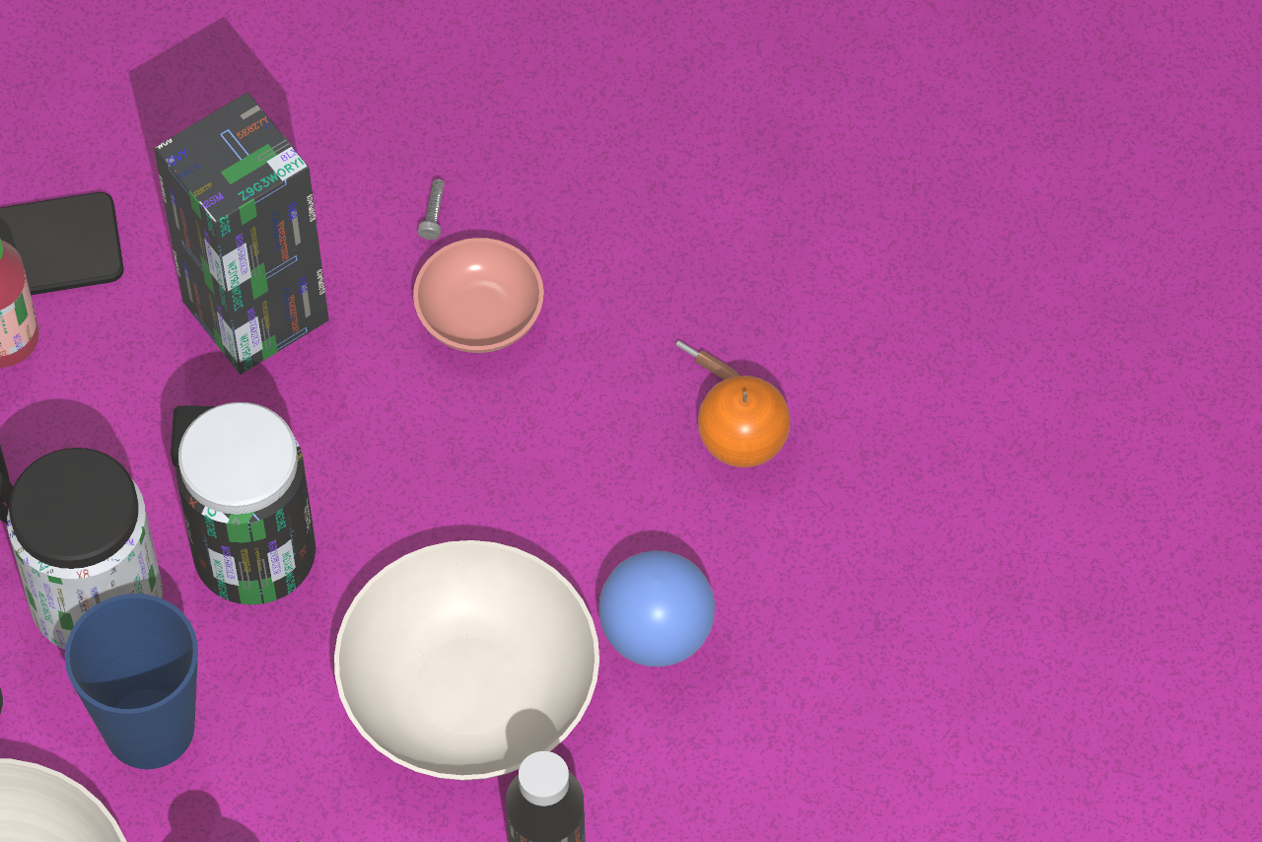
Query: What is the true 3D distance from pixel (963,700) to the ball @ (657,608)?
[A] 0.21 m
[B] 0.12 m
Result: [A] 0.21 m
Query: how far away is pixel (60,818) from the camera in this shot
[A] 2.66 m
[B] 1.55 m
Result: [A] 2.66 m
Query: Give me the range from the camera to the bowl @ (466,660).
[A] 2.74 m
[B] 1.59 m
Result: [A] 2.74 m
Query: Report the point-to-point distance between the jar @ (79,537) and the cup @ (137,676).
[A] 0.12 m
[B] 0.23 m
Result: [A] 0.12 m
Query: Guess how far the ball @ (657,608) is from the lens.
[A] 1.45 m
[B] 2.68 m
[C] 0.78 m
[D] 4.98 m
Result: [B] 2.68 m
